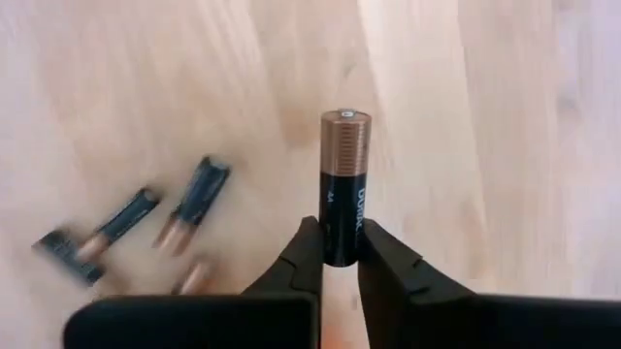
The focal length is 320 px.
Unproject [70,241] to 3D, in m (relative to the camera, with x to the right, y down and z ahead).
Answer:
(-0.111, 0.030, 0.143)

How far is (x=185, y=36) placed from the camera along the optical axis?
13.4 cm

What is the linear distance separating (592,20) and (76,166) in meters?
0.256

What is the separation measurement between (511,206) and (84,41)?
0.223 m

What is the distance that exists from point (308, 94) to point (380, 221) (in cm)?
7.5

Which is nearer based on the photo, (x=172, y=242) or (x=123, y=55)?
(x=123, y=55)

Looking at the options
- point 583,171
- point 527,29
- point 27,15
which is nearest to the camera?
point 27,15

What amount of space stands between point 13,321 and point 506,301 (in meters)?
0.215

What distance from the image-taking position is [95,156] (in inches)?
5.54

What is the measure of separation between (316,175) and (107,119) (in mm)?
98

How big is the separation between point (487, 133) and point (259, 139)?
0.116 meters

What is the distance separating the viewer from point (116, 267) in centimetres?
15.4

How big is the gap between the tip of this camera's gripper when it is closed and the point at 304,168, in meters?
0.053

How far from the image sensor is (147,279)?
158 mm

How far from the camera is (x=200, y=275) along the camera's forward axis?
6.32 inches

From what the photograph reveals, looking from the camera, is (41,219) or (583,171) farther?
(583,171)

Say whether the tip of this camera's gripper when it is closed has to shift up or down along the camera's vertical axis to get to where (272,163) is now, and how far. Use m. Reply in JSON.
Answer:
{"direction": "up", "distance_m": 0.025}

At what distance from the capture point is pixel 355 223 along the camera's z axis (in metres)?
0.097

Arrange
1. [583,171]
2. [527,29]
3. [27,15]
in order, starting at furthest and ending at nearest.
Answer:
[583,171] > [527,29] > [27,15]

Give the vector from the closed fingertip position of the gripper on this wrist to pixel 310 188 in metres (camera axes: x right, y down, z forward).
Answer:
(-0.011, -0.013, 0.048)

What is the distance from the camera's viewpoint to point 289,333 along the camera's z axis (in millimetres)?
36

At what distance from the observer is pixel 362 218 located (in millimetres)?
99

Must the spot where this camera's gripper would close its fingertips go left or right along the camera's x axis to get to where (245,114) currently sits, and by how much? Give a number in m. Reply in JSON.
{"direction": "left", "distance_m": 0.041}

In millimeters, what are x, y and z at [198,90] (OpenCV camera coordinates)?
(-51, -38, 140)

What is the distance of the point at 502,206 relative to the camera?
174 mm

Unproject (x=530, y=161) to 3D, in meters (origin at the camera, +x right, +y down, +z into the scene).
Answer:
(0.118, -0.008, 0.169)

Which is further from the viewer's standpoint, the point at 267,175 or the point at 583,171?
the point at 583,171
